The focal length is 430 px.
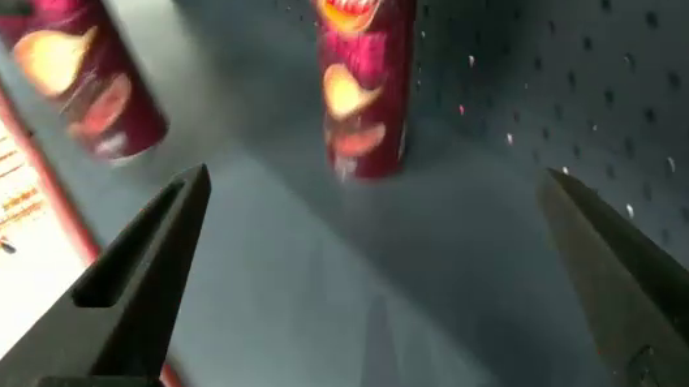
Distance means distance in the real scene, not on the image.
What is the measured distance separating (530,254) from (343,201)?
13.5 centimetres

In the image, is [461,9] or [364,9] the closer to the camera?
[364,9]

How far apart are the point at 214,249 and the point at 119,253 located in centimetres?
21.8

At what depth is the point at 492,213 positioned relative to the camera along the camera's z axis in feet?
1.007

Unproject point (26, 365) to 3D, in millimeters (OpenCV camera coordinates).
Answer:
(-48, 26, 65)

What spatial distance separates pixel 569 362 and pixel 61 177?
15.61 inches

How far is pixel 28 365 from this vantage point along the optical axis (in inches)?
2.57

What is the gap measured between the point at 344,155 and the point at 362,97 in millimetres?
58

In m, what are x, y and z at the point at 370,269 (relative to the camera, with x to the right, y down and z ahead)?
(0.018, 0.050, 0.287)

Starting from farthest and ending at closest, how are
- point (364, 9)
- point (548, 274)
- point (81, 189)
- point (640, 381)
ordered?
point (81, 189) → point (548, 274) → point (364, 9) → point (640, 381)

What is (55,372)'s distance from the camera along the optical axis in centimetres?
6.4

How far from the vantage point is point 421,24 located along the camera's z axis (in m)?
0.331

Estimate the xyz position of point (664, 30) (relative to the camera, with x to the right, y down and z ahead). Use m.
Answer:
(0.157, -0.080, 0.207)

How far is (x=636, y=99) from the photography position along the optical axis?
0.773 feet

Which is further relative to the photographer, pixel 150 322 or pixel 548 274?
pixel 548 274

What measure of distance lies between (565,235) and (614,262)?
2.0cm

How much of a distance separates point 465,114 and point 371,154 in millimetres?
91

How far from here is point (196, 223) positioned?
0.363 ft

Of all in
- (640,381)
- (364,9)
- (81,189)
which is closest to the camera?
(640,381)

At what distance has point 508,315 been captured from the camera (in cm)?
26.4

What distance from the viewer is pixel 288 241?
0.988 ft

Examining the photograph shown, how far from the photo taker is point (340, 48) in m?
0.251
